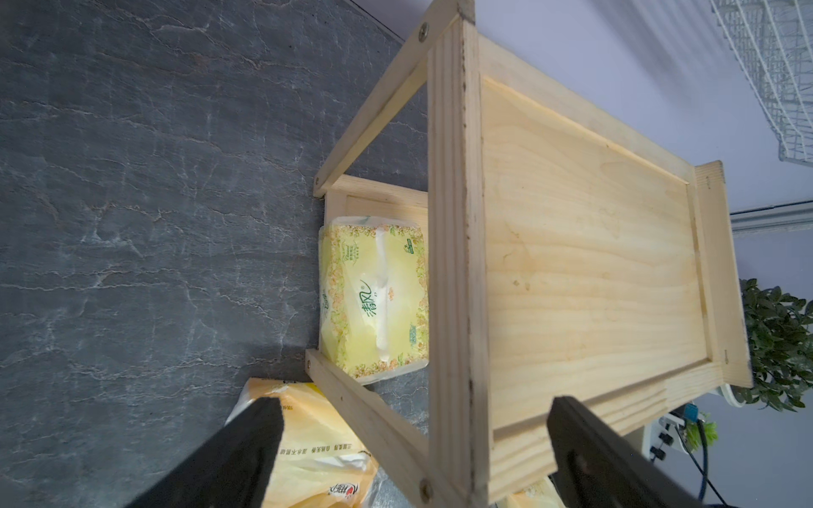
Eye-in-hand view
- remaining stroke from fingertips to the yellow-green tissue pack: 136 mm.
- the yellow-green tissue pack horizontal offset from tool tip: Left: 31 mm.
